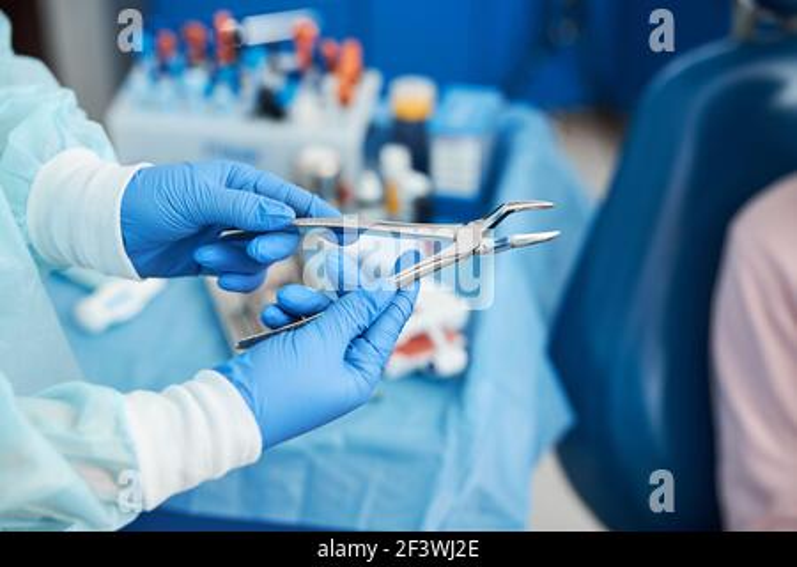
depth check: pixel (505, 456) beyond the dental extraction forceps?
yes
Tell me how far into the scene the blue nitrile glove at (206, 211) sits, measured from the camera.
The blue nitrile glove at (206, 211) sits about 78.2 cm away.
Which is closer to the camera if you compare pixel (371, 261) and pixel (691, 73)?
The nearer one is pixel (371, 261).
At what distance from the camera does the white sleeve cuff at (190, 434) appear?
Around 72.4 cm.
